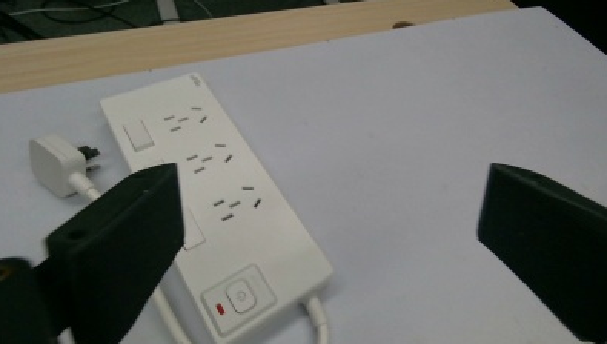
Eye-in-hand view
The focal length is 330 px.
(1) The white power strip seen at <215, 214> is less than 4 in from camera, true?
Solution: No
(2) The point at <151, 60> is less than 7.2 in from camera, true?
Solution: No
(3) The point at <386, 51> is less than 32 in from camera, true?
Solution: Yes
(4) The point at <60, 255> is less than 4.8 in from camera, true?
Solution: Yes
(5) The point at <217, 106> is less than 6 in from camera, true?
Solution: No
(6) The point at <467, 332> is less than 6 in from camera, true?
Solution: No
